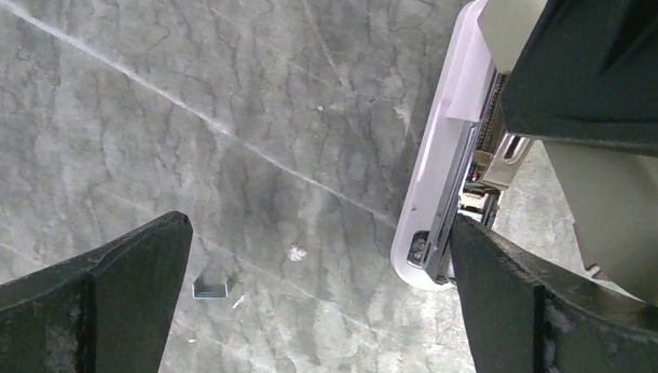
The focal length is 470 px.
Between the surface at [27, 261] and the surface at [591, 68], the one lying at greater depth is the surface at [27, 261].
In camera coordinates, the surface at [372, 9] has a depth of 163 mm.
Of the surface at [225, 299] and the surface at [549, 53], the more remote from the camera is the surface at [225, 299].
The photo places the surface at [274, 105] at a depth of 169 mm.
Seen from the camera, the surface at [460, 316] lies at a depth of 187 mm.
